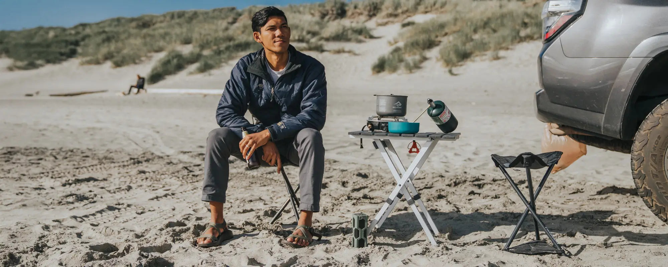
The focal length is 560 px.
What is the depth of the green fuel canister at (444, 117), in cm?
339.5
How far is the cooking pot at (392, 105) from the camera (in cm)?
344.3
